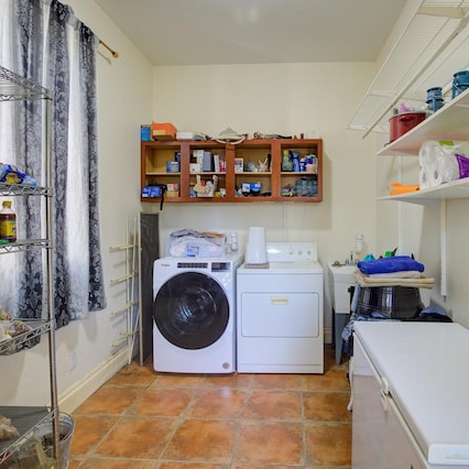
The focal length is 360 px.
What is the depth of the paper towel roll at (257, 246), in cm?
305.3
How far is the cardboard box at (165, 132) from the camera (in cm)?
315.4
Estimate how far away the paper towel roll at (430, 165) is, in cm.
142.5
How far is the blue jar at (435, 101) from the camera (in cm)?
144.2
